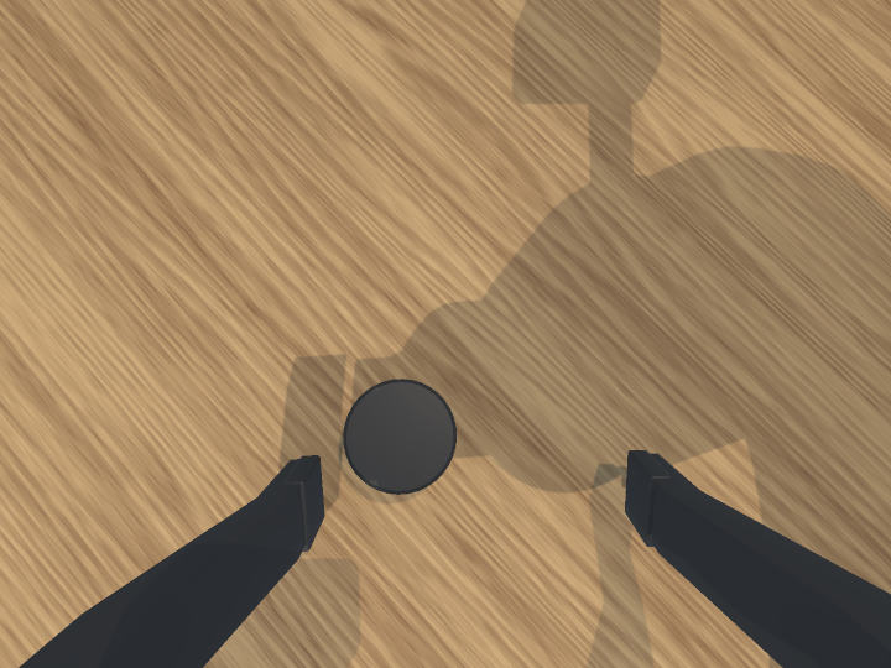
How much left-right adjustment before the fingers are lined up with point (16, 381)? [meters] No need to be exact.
0.17 meters left.
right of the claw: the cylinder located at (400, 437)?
No.
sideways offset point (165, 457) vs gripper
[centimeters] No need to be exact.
11 centimeters left.
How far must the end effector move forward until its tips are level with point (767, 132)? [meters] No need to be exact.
About 0.07 meters.
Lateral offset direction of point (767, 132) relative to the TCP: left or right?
Right.
